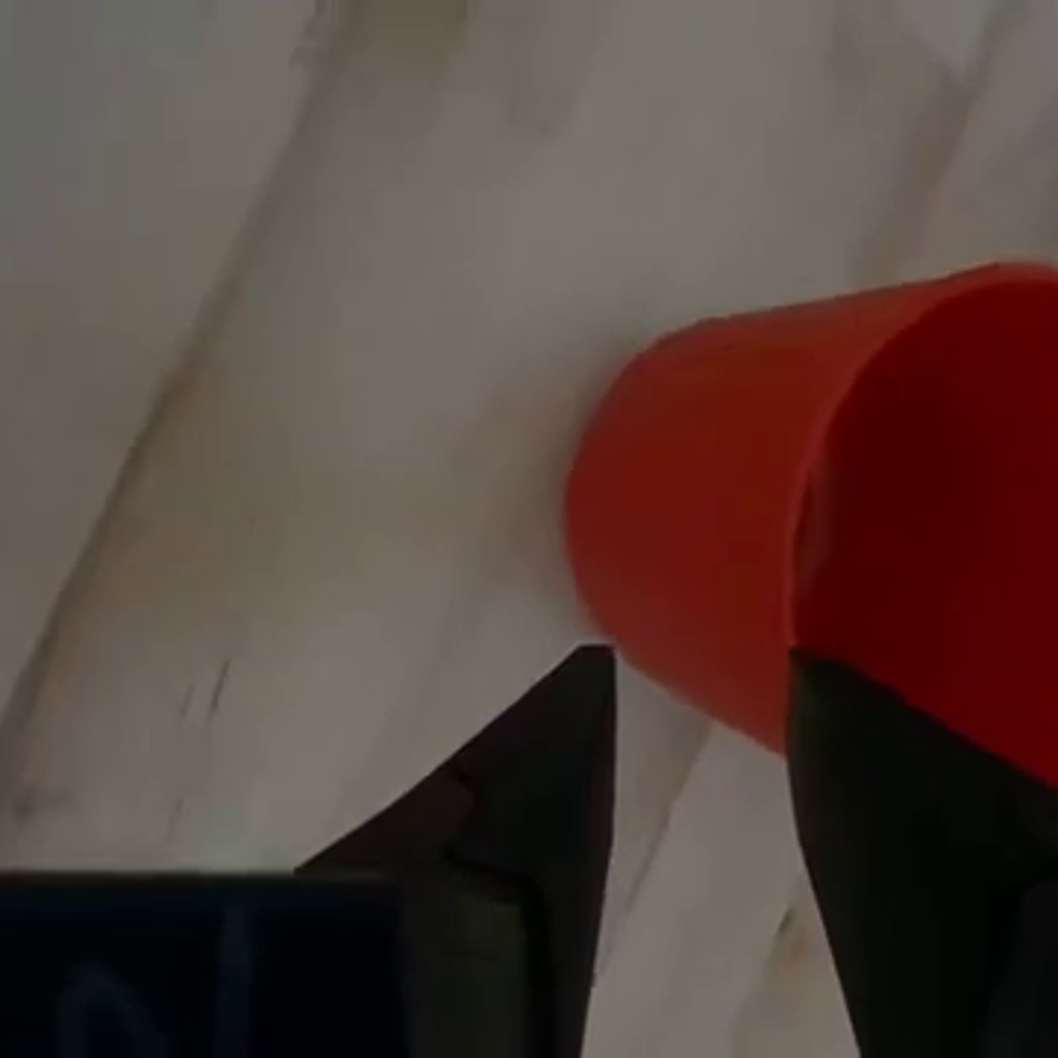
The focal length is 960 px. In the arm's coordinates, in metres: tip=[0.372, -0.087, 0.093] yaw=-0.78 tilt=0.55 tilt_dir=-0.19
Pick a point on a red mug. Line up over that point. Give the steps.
Red mug: at (880, 489)
Going straight down, the gripper lands at: (462, 607)
Error right in the image: about 0.086 m
Error up in the image: about 0.024 m
Image right, in the arm's axes = (cos(yaw), sin(yaw)) = (cos(-0.78), sin(-0.78)) = (0.711, -0.703)
Image up, in the arm's axes = (-sin(yaw), cos(yaw)) = (0.703, 0.711)
Move = error right * image right + error up * image up = 0.086 * (0.711, -0.703) + 0.024 * (0.703, 0.711) = (0.078, -0.043) m
New position = tip + move = (0.372, -0.087) + (0.078, -0.043) = (0.450, -0.130) m
Distance to move = sqrt(0.078^2 + (-0.043)^2) = 0.089 m
Lined up before the move (within 0.02 m)? 0.089 >= 0.02, so no
